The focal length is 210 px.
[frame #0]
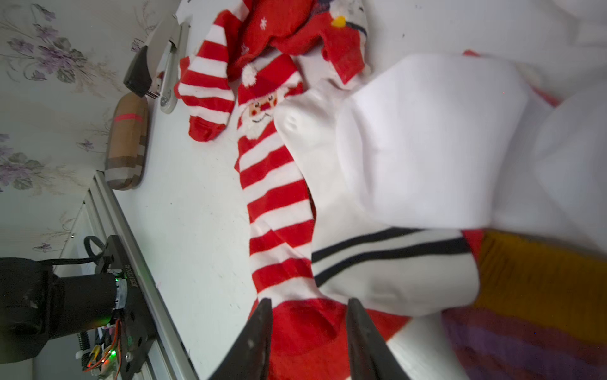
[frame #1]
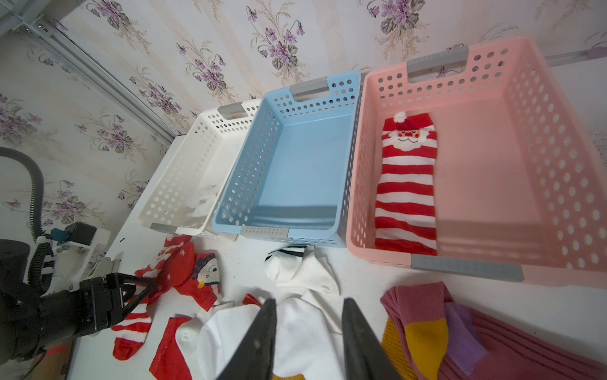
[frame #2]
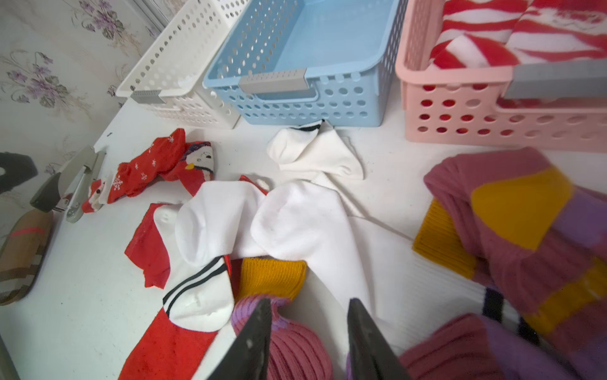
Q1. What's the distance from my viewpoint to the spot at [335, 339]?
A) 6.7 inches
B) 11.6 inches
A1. A

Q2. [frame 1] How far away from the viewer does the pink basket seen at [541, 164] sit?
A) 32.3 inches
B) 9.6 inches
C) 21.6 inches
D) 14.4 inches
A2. B

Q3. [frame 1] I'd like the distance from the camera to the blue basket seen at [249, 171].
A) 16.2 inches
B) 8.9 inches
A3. A

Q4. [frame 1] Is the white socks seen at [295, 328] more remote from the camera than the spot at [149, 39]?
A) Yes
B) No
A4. B

